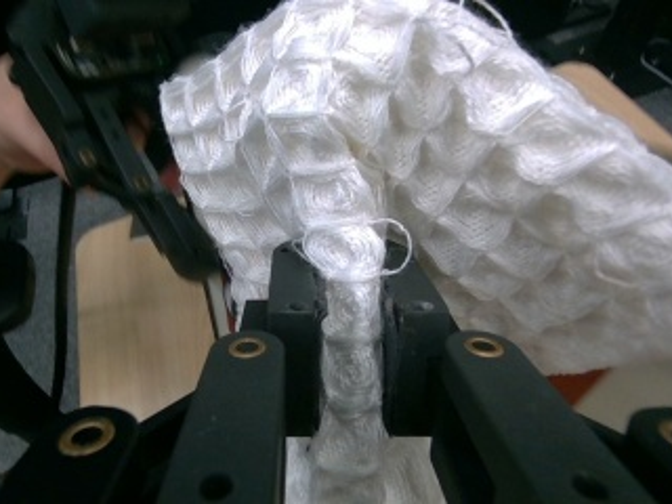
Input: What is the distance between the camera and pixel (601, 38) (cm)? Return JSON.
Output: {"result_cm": 141.0}
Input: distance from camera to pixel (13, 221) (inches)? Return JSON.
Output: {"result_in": 51.6}
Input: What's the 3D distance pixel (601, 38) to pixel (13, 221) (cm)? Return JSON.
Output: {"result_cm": 185.0}
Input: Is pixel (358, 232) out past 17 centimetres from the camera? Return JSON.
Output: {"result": false}
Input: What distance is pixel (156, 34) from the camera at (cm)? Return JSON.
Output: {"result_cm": 20.7}
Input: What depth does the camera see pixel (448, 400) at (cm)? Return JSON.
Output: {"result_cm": 7.4}
